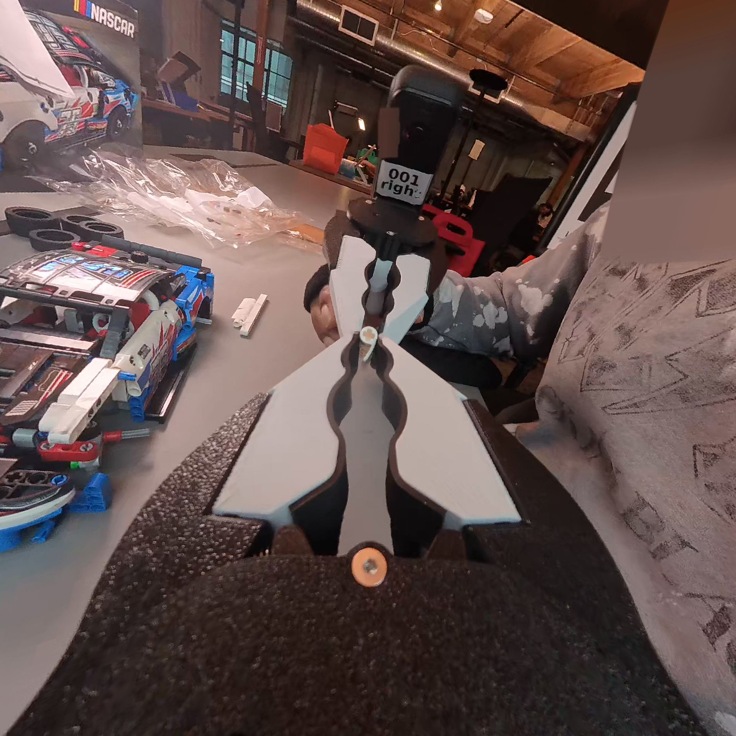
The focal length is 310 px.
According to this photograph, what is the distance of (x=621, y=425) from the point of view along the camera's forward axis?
0.211 metres

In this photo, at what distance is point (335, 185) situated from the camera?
1536 mm

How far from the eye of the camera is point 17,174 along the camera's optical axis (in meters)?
0.431

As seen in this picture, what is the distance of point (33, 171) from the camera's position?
0.445m

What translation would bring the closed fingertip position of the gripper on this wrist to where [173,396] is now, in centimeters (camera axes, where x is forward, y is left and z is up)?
(8.1, 14.8, -3.6)

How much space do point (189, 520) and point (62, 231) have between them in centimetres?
48.0

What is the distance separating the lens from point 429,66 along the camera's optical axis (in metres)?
4.883

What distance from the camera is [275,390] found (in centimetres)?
9.8

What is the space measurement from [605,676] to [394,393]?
0.232ft

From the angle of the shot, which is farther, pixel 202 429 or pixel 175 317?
pixel 175 317

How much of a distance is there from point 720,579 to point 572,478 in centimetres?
8.8

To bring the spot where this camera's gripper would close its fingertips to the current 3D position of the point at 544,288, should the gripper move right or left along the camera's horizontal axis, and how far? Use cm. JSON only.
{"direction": "right", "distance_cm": 21.2}

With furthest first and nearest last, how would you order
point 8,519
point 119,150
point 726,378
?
point 119,150 → point 726,378 → point 8,519

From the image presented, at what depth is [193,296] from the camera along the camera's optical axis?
0.926 feet

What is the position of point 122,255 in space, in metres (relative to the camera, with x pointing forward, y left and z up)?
(0.296, 0.235, 0.108)

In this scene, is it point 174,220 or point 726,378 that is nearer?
point 726,378

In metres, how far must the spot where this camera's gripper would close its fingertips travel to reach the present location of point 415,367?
0.048

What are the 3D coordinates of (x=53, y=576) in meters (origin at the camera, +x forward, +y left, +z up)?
(0.141, 0.143, -0.095)

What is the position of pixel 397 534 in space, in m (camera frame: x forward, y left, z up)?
(0.206, -0.020, -0.111)

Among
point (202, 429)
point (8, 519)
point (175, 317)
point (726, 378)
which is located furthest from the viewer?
point (175, 317)

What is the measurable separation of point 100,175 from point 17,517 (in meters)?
0.560

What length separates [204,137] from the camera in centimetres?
342.0

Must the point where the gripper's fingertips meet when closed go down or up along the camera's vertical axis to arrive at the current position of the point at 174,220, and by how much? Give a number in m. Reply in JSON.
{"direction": "up", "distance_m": 0.217}

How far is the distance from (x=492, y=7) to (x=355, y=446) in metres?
6.427

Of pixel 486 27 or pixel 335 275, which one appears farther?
pixel 486 27

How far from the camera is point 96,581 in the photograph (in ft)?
0.472

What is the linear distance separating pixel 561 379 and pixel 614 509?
0.107m
